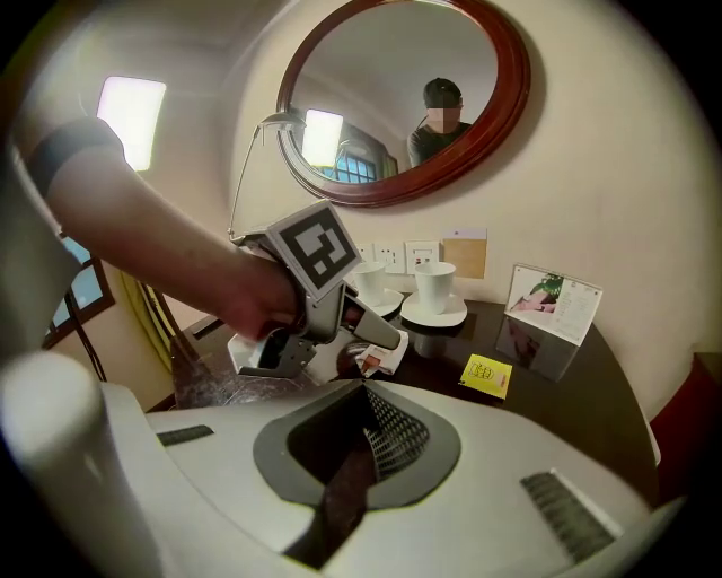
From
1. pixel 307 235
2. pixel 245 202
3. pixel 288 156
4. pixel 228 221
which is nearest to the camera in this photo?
pixel 307 235

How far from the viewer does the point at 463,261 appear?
37.0 cm

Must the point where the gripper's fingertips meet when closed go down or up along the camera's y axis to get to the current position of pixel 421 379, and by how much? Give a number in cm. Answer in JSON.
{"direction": "down", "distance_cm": 7.1}

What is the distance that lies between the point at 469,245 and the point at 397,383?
1.093ft

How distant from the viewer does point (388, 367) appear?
23.5 centimetres

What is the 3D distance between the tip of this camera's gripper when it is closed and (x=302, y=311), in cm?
6.5

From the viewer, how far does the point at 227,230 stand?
95.1 cm

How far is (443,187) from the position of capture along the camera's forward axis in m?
0.327

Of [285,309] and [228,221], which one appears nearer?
[285,309]

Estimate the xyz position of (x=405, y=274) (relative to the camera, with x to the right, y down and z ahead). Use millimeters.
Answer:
(120, -47, 469)

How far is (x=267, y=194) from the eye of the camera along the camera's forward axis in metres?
0.656

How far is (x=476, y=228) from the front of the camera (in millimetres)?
325

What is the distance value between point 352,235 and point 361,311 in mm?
393

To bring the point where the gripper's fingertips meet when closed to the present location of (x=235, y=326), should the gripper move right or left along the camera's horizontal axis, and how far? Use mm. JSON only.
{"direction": "left", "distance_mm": 102}

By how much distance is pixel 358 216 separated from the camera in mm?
475

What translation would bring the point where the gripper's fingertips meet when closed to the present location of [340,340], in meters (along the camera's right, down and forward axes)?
(-0.037, 0.043, 0.220)

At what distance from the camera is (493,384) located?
0.179 meters

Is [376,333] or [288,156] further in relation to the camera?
[288,156]

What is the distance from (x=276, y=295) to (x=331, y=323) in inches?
2.01

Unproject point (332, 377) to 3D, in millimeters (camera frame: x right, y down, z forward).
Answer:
(-47, 134, 247)

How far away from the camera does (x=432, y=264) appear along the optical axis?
0.355 m

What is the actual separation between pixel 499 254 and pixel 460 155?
22.7 centimetres

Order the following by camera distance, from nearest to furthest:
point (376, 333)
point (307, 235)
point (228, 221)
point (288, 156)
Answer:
point (307, 235) < point (376, 333) < point (288, 156) < point (228, 221)

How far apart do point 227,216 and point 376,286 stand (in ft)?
3.985

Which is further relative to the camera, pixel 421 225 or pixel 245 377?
pixel 421 225

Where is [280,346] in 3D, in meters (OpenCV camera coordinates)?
(-0.074, 0.049, 0.140)

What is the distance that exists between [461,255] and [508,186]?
18.4 centimetres
